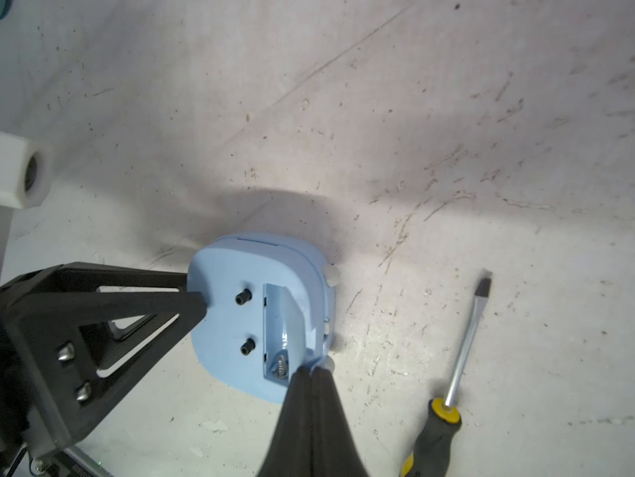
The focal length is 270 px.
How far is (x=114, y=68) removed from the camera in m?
0.206

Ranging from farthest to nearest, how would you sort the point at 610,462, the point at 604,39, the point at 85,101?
the point at 85,101, the point at 610,462, the point at 604,39

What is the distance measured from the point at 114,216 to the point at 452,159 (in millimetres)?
278

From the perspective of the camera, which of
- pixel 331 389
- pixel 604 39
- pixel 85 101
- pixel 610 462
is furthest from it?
pixel 85 101

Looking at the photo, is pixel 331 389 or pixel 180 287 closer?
pixel 331 389

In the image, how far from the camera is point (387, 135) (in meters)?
0.145

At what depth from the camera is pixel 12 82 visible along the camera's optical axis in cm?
26.1

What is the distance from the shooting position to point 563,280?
5.18 inches

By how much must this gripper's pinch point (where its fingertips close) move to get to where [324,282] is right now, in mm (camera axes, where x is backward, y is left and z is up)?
(-57, -7, 26)

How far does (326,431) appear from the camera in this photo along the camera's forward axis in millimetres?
68

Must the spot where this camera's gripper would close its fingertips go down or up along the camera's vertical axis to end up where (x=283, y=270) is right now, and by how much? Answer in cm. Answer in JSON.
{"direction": "up", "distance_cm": 3.3}

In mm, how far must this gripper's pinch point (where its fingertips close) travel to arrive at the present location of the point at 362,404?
111

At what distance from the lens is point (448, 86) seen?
0.131 metres

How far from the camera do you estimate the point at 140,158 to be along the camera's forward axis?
0.704 feet

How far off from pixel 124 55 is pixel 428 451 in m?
0.328

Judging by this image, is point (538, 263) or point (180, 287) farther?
point (180, 287)

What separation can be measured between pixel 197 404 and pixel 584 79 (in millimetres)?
335

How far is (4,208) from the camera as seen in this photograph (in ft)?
0.418

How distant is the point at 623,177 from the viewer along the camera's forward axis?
11.7cm

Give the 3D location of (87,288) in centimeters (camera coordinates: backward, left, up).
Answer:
(-16.0, 14.2, -2.9)

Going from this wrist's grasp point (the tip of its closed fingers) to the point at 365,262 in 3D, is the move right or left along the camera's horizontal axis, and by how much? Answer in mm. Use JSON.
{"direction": "right", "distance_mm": 31}

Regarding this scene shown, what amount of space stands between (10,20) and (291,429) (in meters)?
0.413

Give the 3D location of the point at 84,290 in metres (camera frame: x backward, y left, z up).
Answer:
(-0.160, 0.144, -0.030)

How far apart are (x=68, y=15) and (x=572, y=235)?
37.9 centimetres

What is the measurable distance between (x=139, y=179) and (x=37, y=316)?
0.457ft

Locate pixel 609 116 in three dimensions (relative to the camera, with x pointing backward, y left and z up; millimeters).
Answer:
(-114, -121, 47)

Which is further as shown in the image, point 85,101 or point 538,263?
point 85,101
